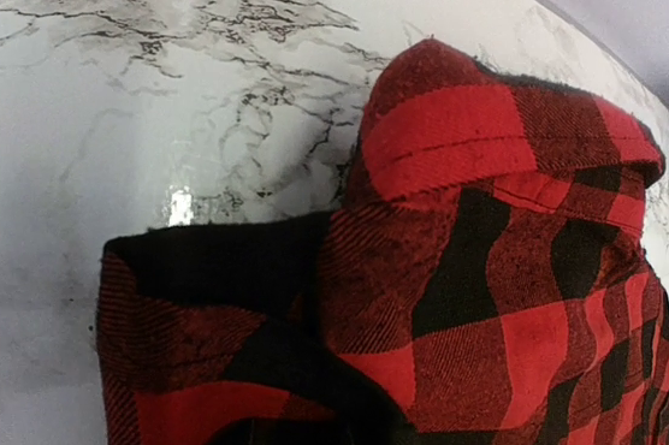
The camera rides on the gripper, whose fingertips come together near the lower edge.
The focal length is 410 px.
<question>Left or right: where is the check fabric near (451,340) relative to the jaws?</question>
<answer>My answer: right.</answer>
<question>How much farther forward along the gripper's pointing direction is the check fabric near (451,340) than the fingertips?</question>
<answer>Roughly 14 millimeters ahead of the tips.</answer>
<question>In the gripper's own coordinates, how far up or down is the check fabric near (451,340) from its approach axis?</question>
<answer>The gripper should go 21 millimeters up.</answer>
